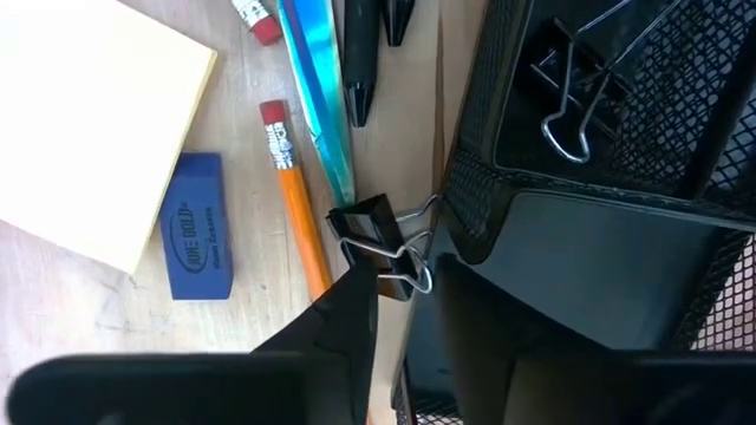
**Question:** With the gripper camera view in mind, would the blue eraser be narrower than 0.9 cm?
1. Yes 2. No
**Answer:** 2.

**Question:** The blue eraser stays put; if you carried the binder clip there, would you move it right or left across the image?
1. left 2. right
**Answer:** 1.

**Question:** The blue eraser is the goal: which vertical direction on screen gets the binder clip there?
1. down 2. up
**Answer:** 1.

